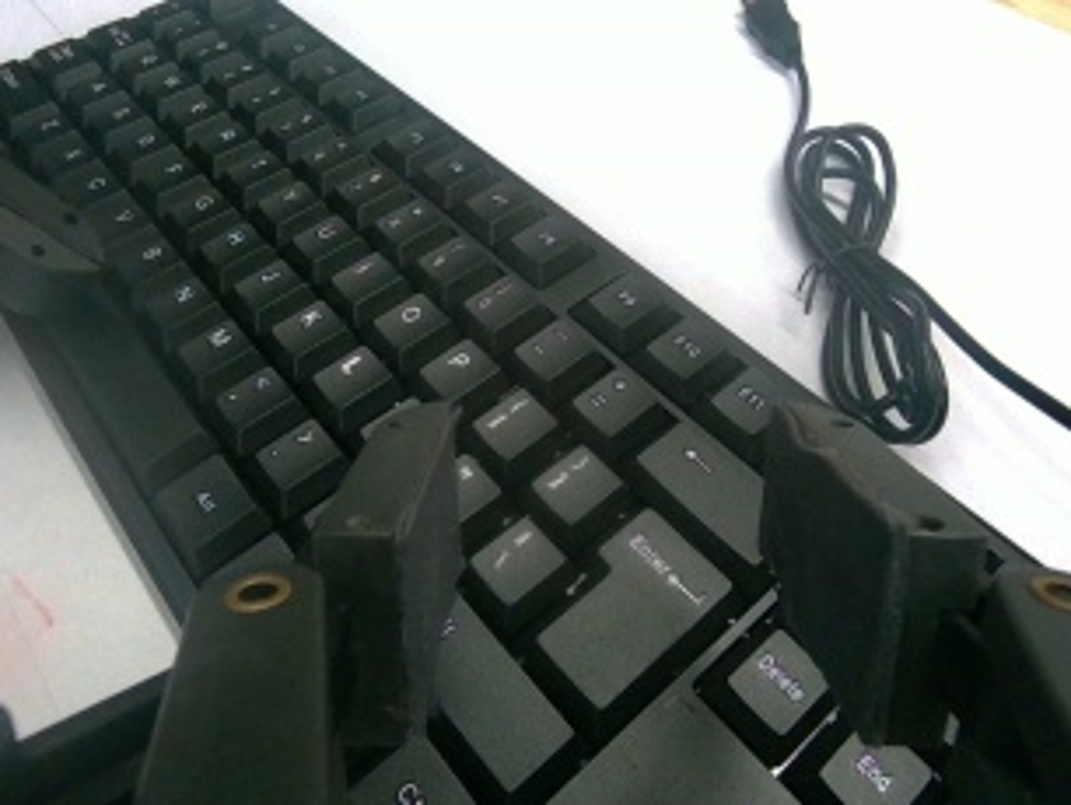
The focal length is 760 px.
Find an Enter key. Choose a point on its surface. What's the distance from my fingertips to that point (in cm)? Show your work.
Where the fingertips would meet: pixel (605, 463), depth ≈ 11.2 cm
Enter key: pixel (638, 586), depth ≈ 13.7 cm
Forward = object depth - fingertip depth = 13.7 - 11.2 = 2.5 cm
Right of the fingertips ≈ 0.8 cm
Down from the fingertips ≈ 2.4 cm
Distance = √(forward² + right² + down²) = √(2.5² + 0.8² + 2.4²) = 3.6 cm
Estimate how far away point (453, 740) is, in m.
0.124
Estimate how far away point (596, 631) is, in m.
0.132
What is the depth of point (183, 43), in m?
0.249
